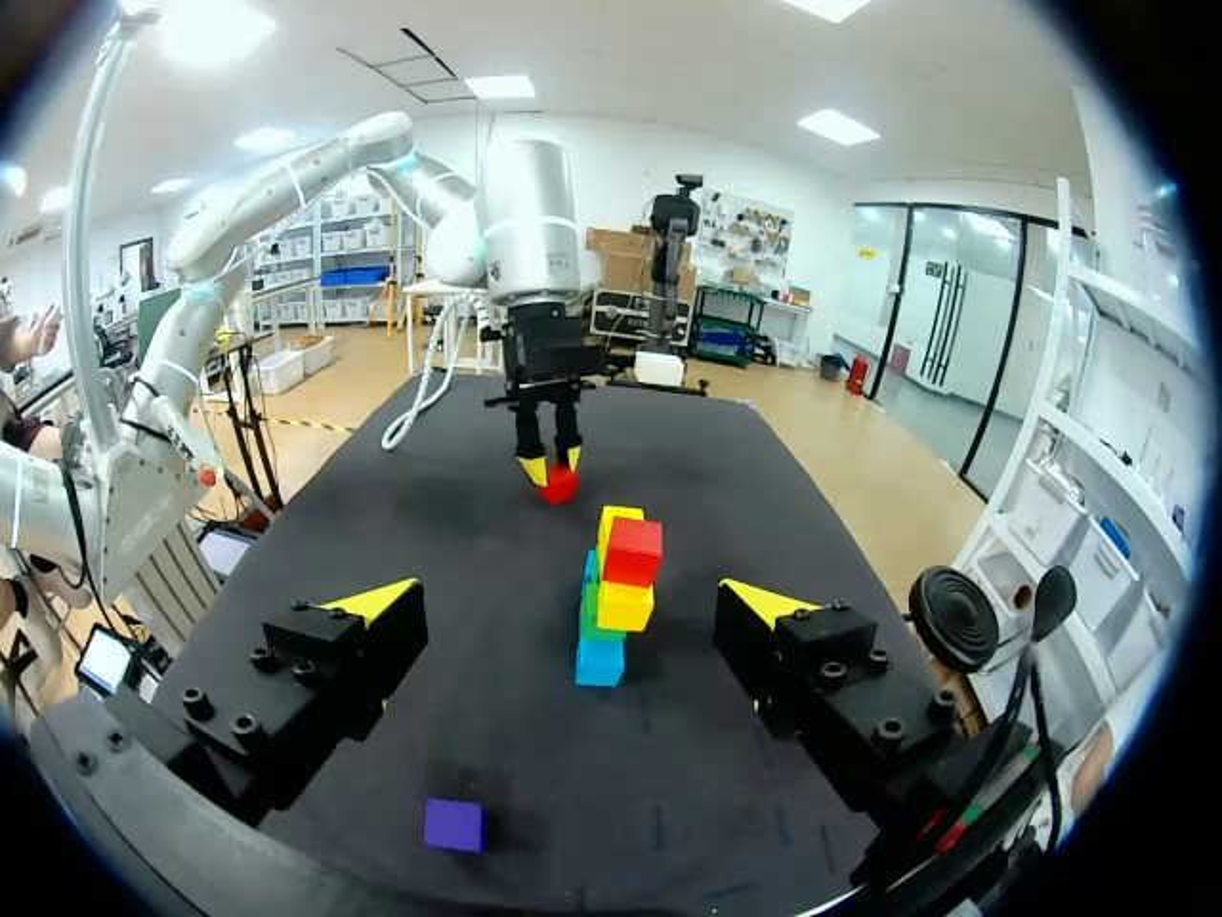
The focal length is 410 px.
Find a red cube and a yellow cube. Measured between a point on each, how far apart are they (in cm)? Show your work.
Red cube: at (634, 545), depth ≈ 22.2 cm
Yellow cube: at (625, 606), depth ≈ 22.6 cm
Gap across the image ≈ 4.0 cm
Depth gap = 22.6 - 22.2 = 0.4 cm
Straight-line distance = √(gap across the image² + depth gap²) = √(4.0² + 0.4²) = 4.0 cm
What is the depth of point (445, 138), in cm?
322.8
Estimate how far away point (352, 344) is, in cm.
347.0
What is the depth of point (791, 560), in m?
0.380
